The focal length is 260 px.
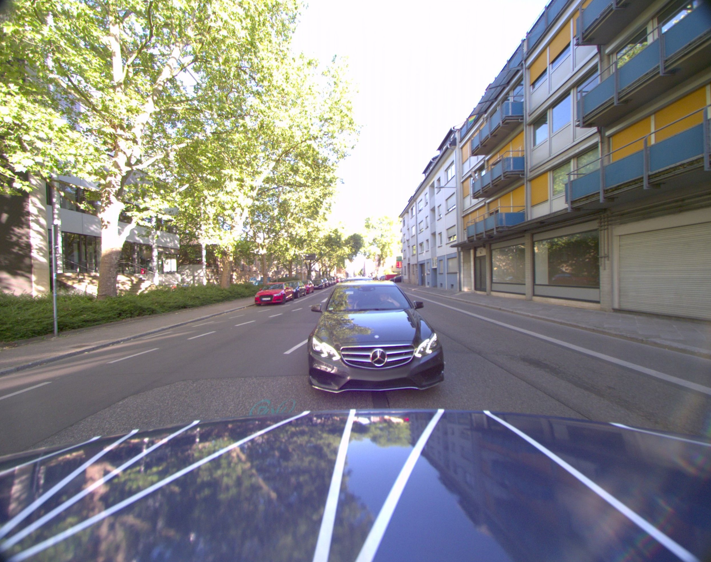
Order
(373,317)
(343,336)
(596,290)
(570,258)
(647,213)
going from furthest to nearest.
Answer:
(570,258)
(596,290)
(647,213)
(373,317)
(343,336)

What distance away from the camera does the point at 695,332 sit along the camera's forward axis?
648 centimetres

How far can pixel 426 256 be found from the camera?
32062mm

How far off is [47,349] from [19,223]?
38.3ft

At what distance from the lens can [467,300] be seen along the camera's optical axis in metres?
16.0

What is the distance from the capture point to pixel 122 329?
919 centimetres

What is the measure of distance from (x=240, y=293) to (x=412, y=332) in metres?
18.3

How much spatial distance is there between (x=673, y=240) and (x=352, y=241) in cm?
4807

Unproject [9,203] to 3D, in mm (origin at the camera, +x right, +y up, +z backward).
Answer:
(-16795, 3788, -12522)

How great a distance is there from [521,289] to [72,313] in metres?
18.7

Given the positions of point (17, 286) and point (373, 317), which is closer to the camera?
point (373, 317)

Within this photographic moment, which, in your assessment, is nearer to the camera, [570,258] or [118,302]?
[118,302]

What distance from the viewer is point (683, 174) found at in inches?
228

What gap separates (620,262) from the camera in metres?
8.67

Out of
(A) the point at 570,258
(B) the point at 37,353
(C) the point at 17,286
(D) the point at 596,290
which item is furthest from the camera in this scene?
(A) the point at 570,258

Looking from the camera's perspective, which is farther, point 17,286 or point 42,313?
point 17,286

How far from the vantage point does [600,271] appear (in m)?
9.22

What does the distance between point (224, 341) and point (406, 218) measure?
134ft

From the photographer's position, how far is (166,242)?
2947 centimetres

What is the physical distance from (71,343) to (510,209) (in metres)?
19.1

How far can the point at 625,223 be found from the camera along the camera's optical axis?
842 centimetres

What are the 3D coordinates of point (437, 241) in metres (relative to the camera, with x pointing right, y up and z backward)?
(8.70, 4.18, -27.65)

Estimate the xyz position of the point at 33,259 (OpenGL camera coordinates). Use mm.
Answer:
(-16705, 1142, -13416)
